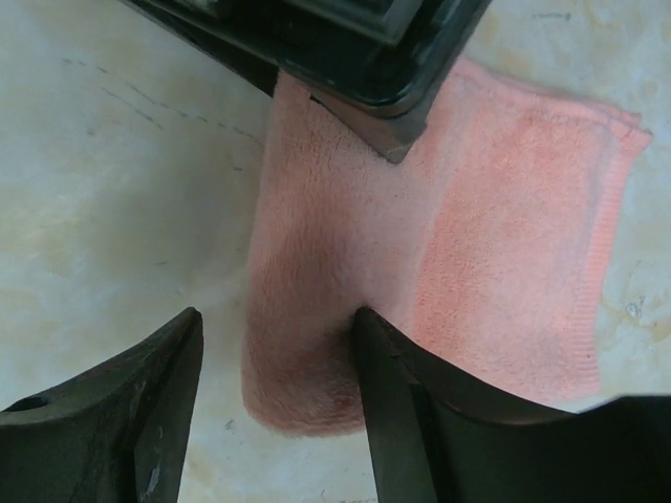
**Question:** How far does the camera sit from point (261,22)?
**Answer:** 62 millimeters

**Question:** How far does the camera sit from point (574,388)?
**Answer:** 214 millimeters

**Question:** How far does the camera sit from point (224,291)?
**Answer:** 163 millimeters

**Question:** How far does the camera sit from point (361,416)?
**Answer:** 151 millimeters

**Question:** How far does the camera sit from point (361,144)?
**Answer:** 133 millimeters

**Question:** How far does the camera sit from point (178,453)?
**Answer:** 110 millimeters

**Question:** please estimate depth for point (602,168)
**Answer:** 202 millimeters

